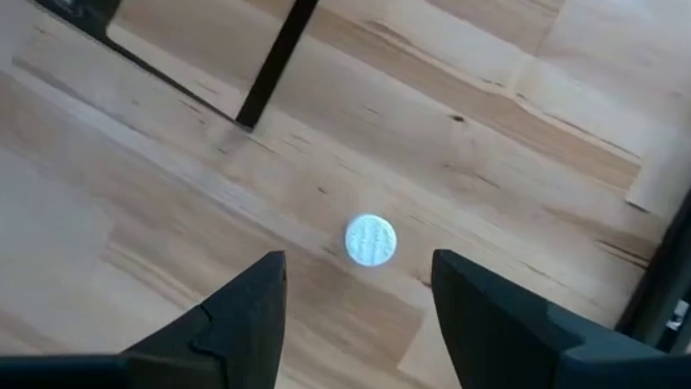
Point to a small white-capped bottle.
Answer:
[370, 239]

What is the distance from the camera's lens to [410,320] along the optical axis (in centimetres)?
22.8

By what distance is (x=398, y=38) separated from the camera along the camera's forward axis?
23.2 cm

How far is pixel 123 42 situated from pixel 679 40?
30.1cm

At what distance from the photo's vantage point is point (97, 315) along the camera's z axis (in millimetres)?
225

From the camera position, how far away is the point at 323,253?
0.228 m

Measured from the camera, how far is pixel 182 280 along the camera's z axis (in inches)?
8.91

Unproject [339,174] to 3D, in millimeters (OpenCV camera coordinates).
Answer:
(-4, -11, 230)

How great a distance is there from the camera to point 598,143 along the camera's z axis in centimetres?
23.1

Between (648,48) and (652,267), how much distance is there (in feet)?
0.380

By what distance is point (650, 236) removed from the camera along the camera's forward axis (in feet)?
0.753

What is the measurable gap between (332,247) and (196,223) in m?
0.076

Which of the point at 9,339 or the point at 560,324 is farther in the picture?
the point at 9,339

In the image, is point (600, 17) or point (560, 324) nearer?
point (560, 324)

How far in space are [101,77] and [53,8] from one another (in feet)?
0.161

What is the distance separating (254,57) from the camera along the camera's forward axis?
0.757ft

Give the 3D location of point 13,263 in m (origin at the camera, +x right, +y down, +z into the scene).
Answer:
(-0.186, 0.039, 0.225)
